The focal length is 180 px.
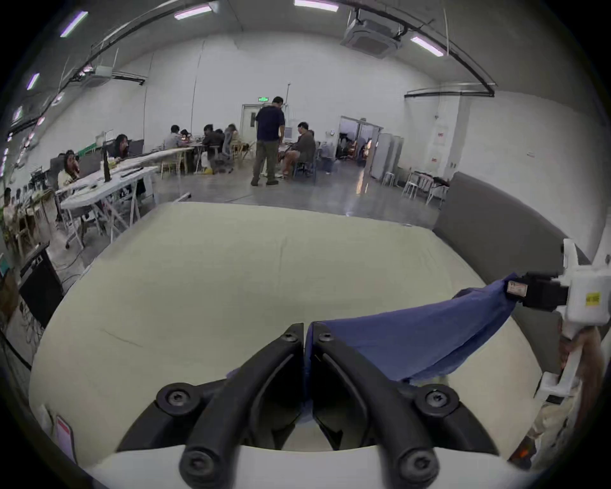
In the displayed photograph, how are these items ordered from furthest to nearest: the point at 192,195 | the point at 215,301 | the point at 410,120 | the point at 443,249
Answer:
1. the point at 410,120
2. the point at 192,195
3. the point at 443,249
4. the point at 215,301

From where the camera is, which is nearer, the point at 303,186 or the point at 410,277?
the point at 410,277

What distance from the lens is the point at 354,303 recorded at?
0.531m

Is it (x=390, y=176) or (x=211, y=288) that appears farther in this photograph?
(x=390, y=176)

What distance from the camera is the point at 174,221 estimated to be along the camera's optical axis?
0.780 m

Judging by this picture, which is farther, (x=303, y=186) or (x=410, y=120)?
(x=410, y=120)

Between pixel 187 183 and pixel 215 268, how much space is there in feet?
11.914

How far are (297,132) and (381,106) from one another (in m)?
3.468

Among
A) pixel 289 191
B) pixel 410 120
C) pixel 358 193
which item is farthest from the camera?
pixel 410 120

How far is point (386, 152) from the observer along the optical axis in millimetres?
5421

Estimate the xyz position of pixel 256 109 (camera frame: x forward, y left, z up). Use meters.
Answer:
(5.010, 1.712, 4.746)

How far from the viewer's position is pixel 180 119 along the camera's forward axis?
462.6 centimetres

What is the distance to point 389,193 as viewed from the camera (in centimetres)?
488.5

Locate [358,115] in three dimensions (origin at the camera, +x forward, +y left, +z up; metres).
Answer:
(5.402, -1.955, 4.796)

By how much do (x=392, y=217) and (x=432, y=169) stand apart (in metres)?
5.211

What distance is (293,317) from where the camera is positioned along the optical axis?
1.507ft

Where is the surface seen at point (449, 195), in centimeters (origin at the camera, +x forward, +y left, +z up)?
(100.5, -103.5, 35.9)

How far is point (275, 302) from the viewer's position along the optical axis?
1.619 feet

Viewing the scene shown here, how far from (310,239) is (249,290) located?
387 millimetres

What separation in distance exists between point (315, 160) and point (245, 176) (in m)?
1.662

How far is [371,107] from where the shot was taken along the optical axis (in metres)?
5.209

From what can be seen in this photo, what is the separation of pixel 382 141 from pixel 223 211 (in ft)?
22.172

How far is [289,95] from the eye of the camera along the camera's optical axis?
15.936 feet
